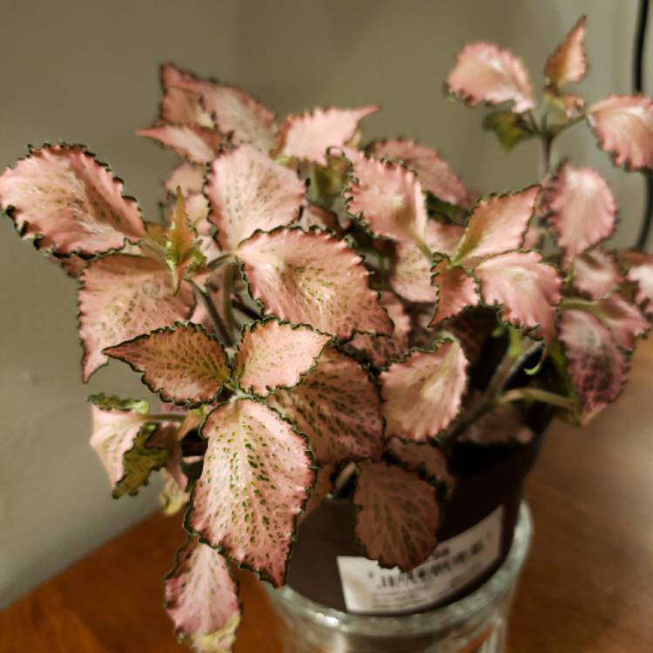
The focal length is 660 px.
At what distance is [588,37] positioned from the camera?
764 mm

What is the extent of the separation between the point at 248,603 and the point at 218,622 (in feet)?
0.82

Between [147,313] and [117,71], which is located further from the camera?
[117,71]

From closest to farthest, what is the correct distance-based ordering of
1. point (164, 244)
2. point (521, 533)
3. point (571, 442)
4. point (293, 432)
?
point (293, 432) → point (164, 244) → point (521, 533) → point (571, 442)

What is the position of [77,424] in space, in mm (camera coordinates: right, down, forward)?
(-192, 76, 509)

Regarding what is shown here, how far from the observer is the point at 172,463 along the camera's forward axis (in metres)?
0.31

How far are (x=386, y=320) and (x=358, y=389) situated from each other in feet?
0.11

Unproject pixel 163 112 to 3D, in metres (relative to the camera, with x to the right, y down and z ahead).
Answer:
(-0.10, -0.13, 0.39)

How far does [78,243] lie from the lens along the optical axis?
240 mm

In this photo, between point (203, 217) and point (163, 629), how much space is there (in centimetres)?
35

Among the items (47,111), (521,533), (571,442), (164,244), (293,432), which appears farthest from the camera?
(571,442)

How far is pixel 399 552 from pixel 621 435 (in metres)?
0.45

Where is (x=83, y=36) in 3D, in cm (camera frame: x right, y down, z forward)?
(-15, -18, 42)

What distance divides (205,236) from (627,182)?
77 cm

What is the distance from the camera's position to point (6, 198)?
0.24 m

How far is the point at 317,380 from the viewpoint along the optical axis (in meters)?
0.27

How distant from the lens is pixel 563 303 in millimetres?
329

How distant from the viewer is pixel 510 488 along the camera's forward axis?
389 mm

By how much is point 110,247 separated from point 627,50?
2.63 ft

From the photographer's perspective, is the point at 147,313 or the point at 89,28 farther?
the point at 89,28

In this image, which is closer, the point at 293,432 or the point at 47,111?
the point at 293,432

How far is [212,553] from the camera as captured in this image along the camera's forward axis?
1.07ft

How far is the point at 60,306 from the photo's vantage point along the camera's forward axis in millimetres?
465
